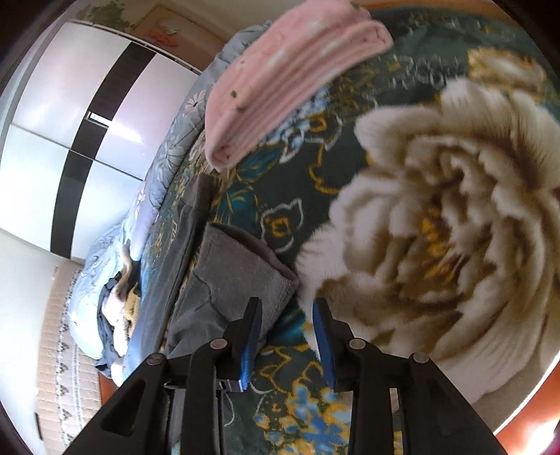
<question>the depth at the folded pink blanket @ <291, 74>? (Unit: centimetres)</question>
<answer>roughly 18.5 centimetres</answer>
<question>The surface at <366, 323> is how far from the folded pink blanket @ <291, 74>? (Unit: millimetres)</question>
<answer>roughly 252 millimetres</answer>
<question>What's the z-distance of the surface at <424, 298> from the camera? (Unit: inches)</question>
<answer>roughly 3.7 inches</answer>
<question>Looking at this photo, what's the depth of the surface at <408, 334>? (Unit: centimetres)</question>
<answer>roughly 9.4 centimetres</answer>
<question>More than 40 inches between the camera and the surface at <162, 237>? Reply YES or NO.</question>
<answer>NO</answer>
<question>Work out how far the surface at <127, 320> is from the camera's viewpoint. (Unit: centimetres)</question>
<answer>roughly 54.4 centimetres</answer>
